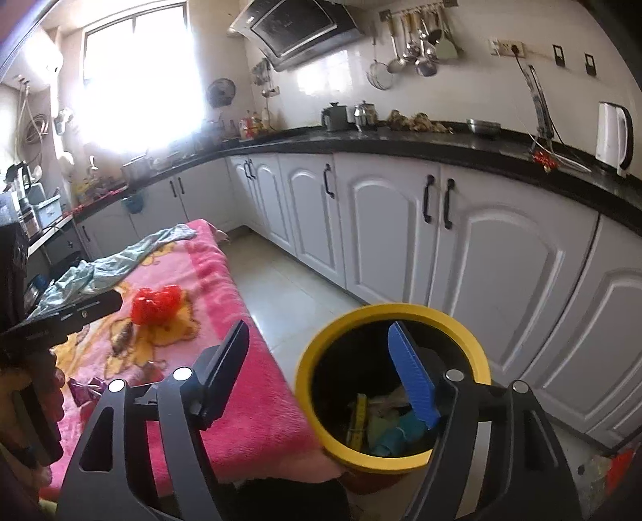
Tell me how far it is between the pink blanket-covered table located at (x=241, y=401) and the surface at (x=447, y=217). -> Roughly 556 millimeters.
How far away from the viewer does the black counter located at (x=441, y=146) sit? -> Roughly 445 millimeters.
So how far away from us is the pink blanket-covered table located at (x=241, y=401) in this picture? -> Roughly 232 millimeters.
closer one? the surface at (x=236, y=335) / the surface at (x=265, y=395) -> The surface at (x=236, y=335).
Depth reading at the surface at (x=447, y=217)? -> Roughly 524 millimeters.
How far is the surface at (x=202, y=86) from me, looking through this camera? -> Roughly 1664 millimeters.
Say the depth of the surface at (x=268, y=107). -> Roughly 1893 millimeters.
